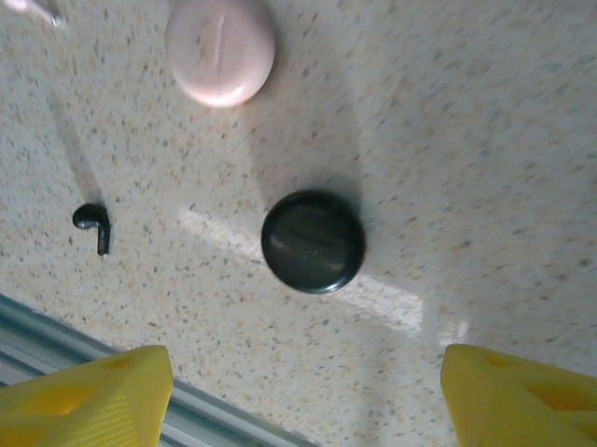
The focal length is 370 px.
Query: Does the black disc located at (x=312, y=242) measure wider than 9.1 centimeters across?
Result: no
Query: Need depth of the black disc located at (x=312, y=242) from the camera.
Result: 16.4 centimeters
